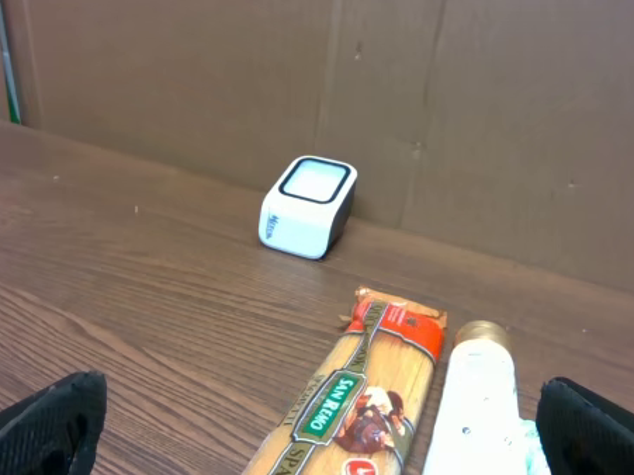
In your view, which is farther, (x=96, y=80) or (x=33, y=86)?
(x=33, y=86)

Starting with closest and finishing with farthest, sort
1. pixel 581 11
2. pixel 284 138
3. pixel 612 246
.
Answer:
1. pixel 581 11
2. pixel 612 246
3. pixel 284 138

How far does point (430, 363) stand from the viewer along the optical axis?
1.168 ft

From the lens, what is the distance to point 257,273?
504 mm

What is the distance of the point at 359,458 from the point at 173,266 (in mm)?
313

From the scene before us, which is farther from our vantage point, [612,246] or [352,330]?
[612,246]

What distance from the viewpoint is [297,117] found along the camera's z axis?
2.219ft

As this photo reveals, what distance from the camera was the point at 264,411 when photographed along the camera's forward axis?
33.1 centimetres

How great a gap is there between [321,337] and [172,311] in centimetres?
14.0

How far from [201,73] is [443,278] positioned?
497 mm

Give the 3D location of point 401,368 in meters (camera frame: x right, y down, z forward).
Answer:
(0.063, 0.097, 0.338)

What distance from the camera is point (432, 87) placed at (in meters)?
0.57

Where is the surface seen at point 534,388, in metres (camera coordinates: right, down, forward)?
(0.183, 0.127, 0.380)

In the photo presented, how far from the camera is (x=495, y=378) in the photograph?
1.058 feet

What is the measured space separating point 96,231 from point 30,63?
0.61 metres

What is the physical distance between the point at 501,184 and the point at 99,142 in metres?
0.76

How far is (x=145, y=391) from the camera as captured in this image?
0.34 metres

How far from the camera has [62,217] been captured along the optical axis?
0.57m

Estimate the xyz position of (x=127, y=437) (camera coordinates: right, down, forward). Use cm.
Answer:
(-12.3, 13.0, 29.8)

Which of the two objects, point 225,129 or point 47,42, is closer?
point 225,129

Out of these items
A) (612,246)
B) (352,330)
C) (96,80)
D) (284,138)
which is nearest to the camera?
(352,330)

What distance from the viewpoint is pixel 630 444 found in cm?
6.7

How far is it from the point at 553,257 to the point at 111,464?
532 mm
